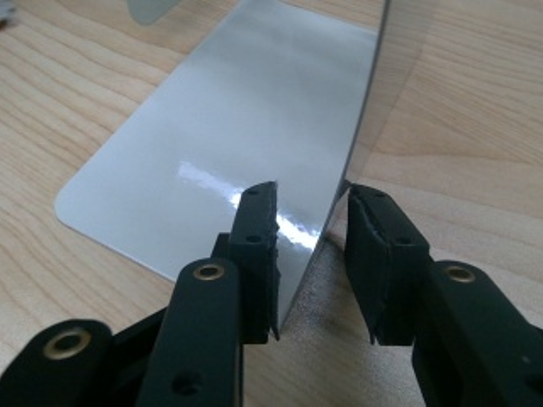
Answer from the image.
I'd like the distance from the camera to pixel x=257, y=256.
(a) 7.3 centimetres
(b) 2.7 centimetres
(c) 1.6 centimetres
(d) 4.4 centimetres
(a)
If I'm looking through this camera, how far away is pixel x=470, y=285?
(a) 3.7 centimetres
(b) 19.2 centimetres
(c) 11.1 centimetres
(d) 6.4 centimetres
(d)
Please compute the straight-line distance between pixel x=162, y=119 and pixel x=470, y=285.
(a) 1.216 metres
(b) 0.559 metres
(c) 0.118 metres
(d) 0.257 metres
(c)
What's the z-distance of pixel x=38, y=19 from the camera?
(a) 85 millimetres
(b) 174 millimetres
(b)
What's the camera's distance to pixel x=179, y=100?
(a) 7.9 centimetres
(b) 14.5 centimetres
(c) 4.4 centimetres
(b)
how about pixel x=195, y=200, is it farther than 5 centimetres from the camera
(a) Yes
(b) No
(a)
